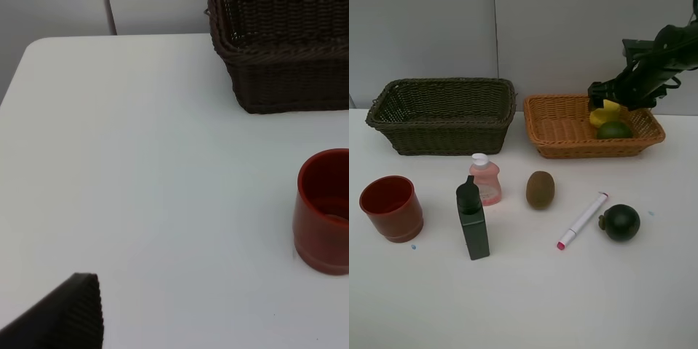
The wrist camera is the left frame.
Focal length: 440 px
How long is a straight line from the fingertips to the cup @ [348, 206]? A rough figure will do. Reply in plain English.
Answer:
Something like 34 cm.
